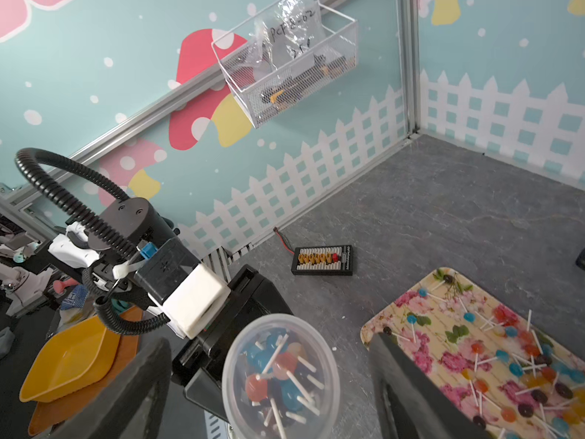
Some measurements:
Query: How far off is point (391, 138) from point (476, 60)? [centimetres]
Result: Roughly 24.0 cm
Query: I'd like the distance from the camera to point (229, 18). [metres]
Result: Roughly 0.504 m
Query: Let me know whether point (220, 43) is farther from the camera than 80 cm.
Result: No
